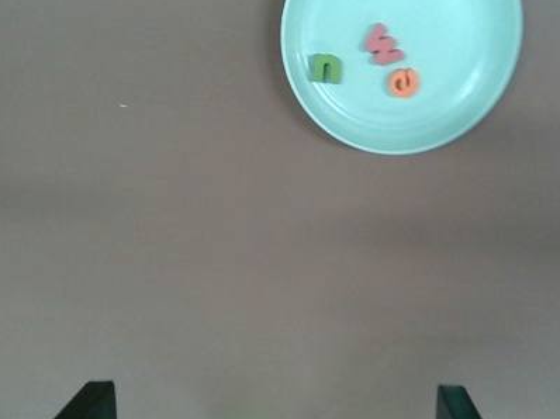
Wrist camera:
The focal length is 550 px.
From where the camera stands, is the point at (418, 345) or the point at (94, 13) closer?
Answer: The point at (94, 13).
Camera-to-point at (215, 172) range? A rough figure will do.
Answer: About 52 cm.
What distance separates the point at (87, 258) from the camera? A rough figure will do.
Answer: About 56 cm.
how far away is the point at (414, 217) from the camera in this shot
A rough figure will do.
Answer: About 53 cm.
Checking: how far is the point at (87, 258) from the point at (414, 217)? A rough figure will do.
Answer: About 33 cm.
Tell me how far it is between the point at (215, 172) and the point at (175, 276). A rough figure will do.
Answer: About 12 cm.
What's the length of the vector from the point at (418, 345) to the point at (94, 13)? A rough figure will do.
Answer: About 46 cm.
